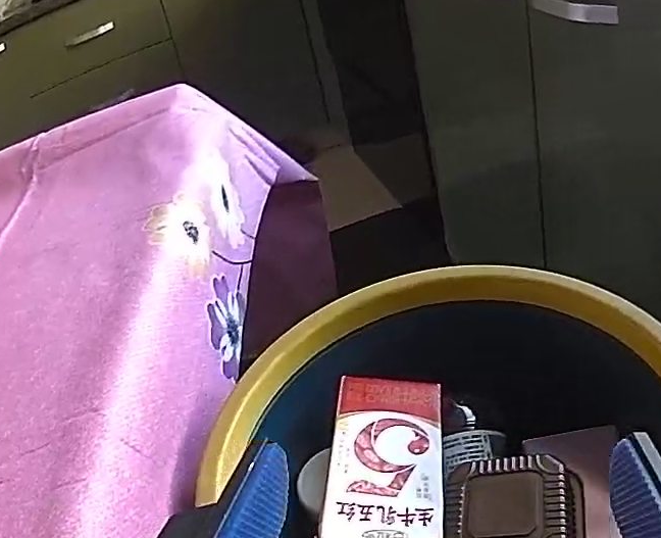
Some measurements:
(1) 580 millimetres: is the surface at [223, 425] farther than that from the camera? (yes/no)
Solution: No.
(2) How much distance separates the camera from the surface at [1, 71]? [mm]
Solution: 1655 millimetres.
(3) Give the depth of the surface at [281, 421] relative to the camera. [mm]
Solution: 321 millimetres.
(4) Distance from camera to the surface at [39, 515]: does it exceed 310 millimetres? (yes/no)
Solution: No.
(5) How much more remote from the camera is the surface at [87, 54] than the surface at [492, 183]? [mm]
Solution: 763 millimetres.
(6) From the camera, how far is the surface at [54, 271]? [mm]
Solution: 373 millimetres.
(7) need distance the surface at [87, 54] to the surface at [1, 71]
[mm]
Solution: 279 millimetres.
(8) What distance is there between the surface at [54, 271] and the surface at [281, 421]? [mm]
Solution: 176 millimetres.
